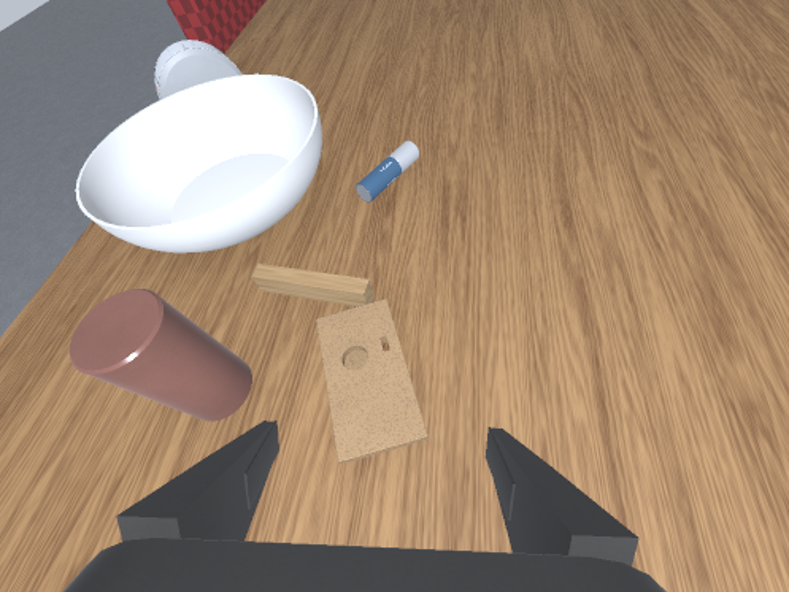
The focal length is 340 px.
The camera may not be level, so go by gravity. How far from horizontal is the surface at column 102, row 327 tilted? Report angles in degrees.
approx. 0 degrees
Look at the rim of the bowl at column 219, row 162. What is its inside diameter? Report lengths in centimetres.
approx. 19 centimetres
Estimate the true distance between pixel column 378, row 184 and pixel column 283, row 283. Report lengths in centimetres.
approx. 12 centimetres
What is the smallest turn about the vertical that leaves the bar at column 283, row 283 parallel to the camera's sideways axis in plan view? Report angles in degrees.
approx. 15 degrees
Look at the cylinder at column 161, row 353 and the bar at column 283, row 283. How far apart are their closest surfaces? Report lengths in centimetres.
approx. 5 centimetres
